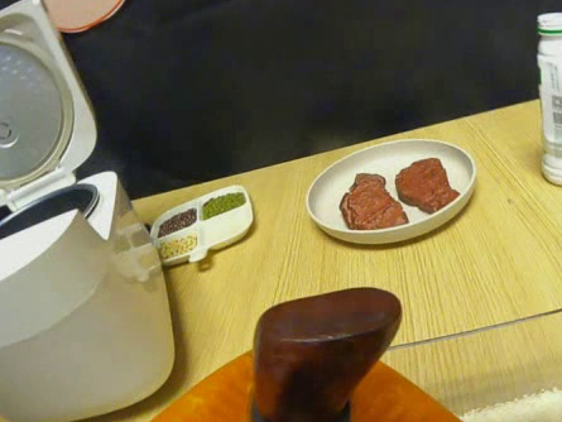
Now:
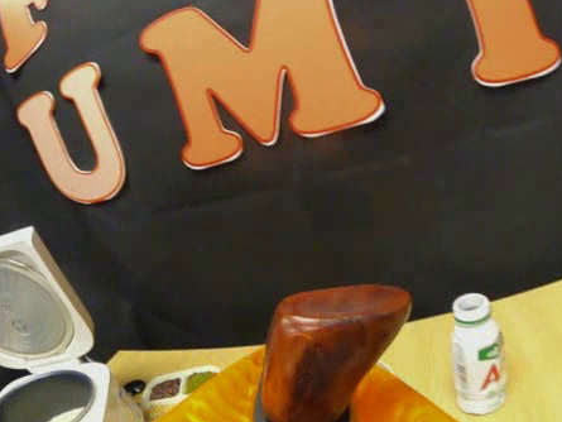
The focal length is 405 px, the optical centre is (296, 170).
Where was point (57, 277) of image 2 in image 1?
[67, 46]
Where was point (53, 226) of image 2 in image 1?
hidden
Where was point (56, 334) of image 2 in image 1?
[49, 136]
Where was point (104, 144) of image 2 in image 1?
out of view
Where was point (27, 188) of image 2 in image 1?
hidden
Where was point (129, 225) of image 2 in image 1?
[130, 43]
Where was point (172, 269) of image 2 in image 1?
[178, 93]
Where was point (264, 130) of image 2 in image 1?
out of view
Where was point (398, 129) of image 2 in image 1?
out of view
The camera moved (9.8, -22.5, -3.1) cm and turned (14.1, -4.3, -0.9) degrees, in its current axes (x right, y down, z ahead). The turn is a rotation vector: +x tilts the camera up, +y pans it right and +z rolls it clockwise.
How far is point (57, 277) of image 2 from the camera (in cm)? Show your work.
Match in image 1: (67, 46)
Lens distortion: too large to triangulate
Depth: about 46.5 cm
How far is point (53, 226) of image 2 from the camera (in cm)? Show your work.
Match in image 1: hidden, so can't triangulate
Depth: about 93.8 cm
